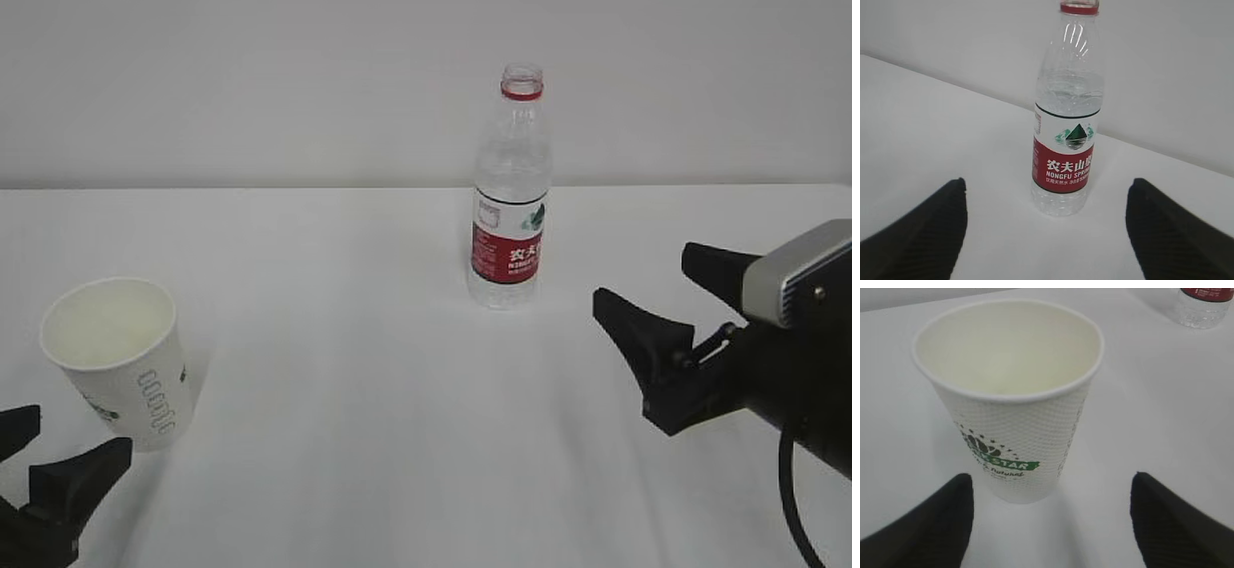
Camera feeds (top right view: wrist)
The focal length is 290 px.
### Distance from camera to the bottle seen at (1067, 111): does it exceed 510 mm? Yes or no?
No

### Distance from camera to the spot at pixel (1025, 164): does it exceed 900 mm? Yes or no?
No

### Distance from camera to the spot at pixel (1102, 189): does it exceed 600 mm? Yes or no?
No

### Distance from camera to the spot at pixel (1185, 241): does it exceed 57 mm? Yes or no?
Yes

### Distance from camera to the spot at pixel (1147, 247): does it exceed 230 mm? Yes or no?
No

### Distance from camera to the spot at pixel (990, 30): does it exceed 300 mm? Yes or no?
Yes

